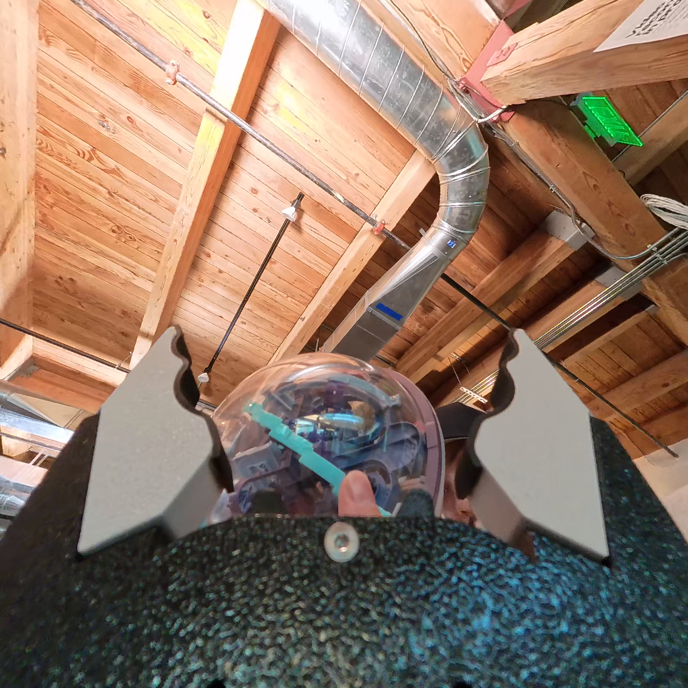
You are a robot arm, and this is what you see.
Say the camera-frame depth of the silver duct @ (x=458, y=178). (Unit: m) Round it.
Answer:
~1.56 metres
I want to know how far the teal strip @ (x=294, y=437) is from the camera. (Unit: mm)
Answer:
~133 millimetres
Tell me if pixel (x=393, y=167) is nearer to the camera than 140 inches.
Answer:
Yes
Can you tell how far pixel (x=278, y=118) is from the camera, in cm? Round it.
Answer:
~206 centimetres
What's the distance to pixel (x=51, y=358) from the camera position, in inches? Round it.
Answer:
~138 inches
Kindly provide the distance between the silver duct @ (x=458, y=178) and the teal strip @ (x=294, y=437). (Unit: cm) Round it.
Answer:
~182 centimetres
